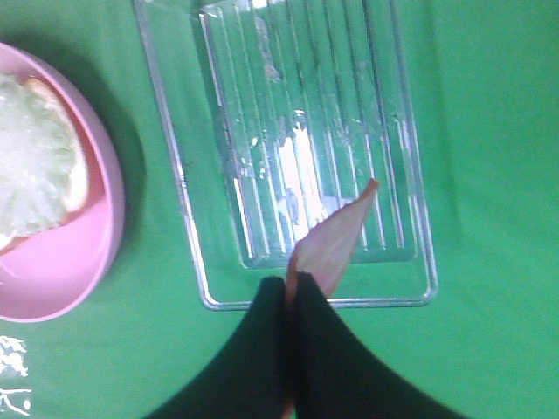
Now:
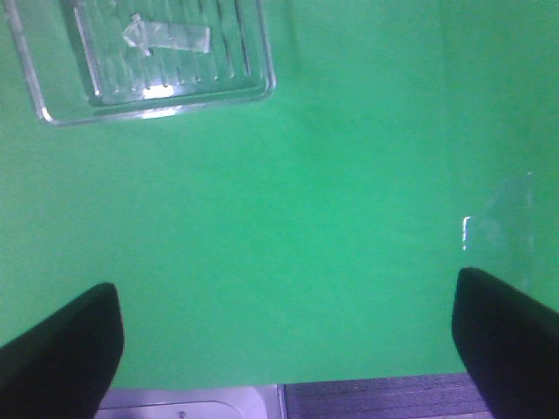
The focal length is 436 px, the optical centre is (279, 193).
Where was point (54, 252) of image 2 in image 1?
hidden
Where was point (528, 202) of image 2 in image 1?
out of view
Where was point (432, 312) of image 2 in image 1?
out of view
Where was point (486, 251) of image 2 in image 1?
out of view
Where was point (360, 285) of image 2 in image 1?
out of view
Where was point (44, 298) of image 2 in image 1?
out of view
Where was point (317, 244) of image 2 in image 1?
out of view
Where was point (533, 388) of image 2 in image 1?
on the gripper
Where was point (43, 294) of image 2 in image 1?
out of view
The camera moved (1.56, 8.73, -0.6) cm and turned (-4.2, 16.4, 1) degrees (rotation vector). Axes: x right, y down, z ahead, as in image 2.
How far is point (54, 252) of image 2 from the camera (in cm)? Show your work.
In image 1: hidden, so can't triangulate
Estimated depth ≈ 32.1 cm
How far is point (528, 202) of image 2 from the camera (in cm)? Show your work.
In image 1: out of view, so can't triangulate
Estimated depth ≈ 30.1 cm
